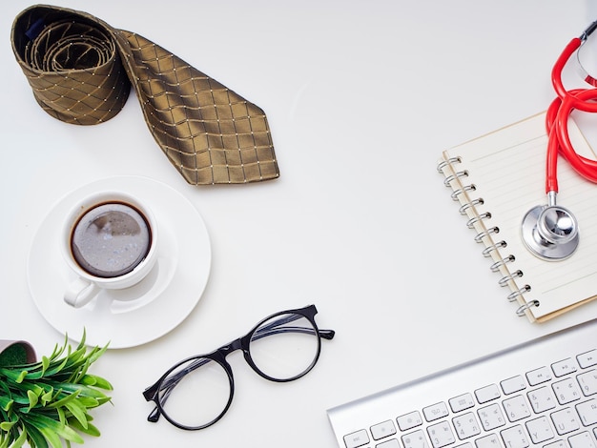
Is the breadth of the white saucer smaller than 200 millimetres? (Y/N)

Y

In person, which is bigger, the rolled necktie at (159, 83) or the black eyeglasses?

The rolled necktie

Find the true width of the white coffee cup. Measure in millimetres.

65 millimetres

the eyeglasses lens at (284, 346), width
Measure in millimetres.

49 millimetres

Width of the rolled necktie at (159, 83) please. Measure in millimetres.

71 millimetres

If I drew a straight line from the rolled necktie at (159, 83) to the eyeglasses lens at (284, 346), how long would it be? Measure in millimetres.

210 millimetres

